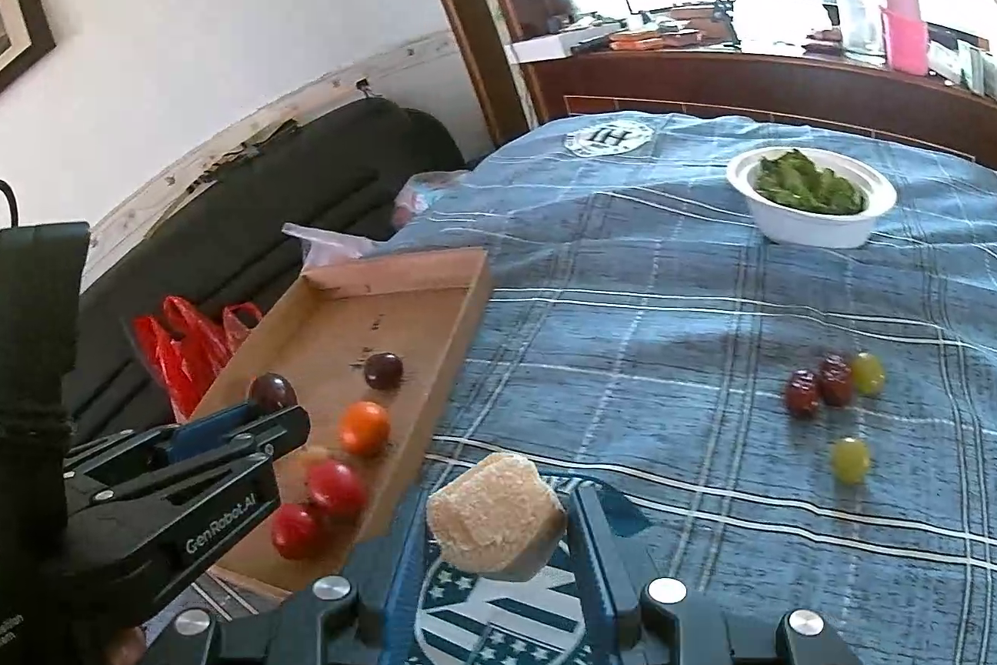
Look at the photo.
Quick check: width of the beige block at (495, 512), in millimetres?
31 millimetres

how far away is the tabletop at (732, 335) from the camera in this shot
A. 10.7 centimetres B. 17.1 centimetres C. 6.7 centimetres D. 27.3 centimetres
D

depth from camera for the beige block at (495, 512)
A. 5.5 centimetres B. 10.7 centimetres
B

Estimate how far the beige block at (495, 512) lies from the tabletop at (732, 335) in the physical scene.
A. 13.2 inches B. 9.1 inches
B

